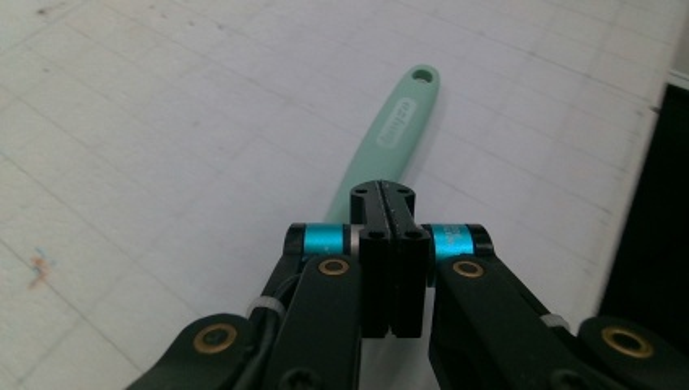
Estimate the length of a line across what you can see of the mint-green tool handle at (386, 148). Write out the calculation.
Real size ≈ 1.8 cm
Endpoints: (364, 137), (408, 159)
Size in pixels = sqrt((408 - 364)^2 + (159 - 137)^2) = 49 px
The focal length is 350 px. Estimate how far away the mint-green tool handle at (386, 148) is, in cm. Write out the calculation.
Depth = focal length * real size / size in pixels = 350 * 1.8 / 49 = 12.9 cm
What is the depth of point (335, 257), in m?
0.072
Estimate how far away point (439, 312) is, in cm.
6.8
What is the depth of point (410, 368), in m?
0.095
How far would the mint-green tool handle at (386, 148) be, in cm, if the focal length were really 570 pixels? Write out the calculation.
Depth = focal length * real size / size in pixels = 570 * 1.8 / 49 = 20.9 cm
